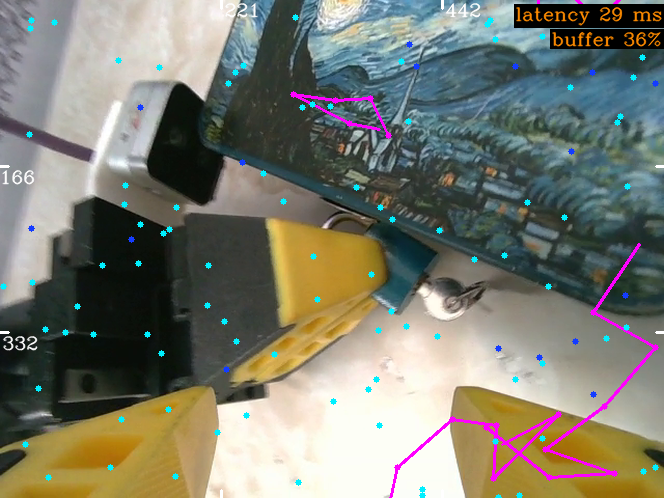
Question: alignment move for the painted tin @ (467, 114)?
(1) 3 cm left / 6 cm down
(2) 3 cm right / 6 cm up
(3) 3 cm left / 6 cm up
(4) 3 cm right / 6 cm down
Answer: (2)

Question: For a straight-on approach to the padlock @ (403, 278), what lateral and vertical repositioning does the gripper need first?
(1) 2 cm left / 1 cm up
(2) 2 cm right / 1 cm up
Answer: (2)

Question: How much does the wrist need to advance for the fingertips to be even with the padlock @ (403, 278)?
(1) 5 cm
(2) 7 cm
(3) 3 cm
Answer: (1)

